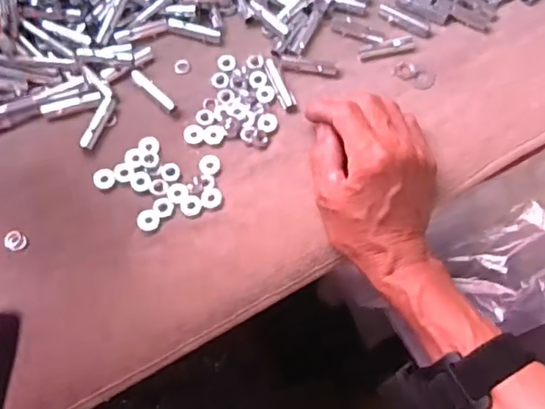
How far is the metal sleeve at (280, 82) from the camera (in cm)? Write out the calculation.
Edges: (266, 58), (293, 111)
Real size ≈ 4.5 cm
Size in the image = sqrt((293 - 266)^2 + (111 - 58)^2) = 59 px
Focal length ≈ 570 px
Depth = focal length * real size / size in the image = 570 * 4.5 / 59 = 43.5 cm
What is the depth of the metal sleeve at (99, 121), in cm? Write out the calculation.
Edges: (113, 93), (85, 151)
Real size ≈ 4.8 cm
Size in the image = sqrt((113 - 85)^2 + (151 - 93)^2) = 64 px
Depth = focal length * real size / size in the image = 570 * 4.8 / 64 = 42.8 cm
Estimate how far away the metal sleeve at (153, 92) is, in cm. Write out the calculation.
Edges: (131, 71), (175, 113)
Real size ≈ 4.7 cm
Size in the image = sqrt((175 - 131)^2 + (113 - 71)^2) = 61 px
Depth = focal length * real size / size in the image = 570 * 4.7 / 61 = 43.9 cm
